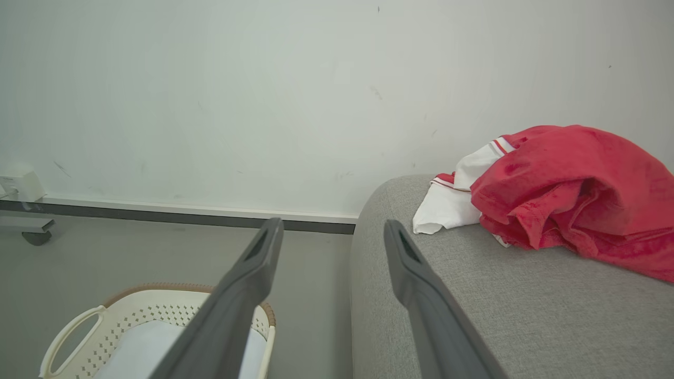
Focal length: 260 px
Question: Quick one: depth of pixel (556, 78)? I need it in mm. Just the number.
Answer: 571

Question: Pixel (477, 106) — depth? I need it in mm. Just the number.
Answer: 616

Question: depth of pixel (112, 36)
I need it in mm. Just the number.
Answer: 551

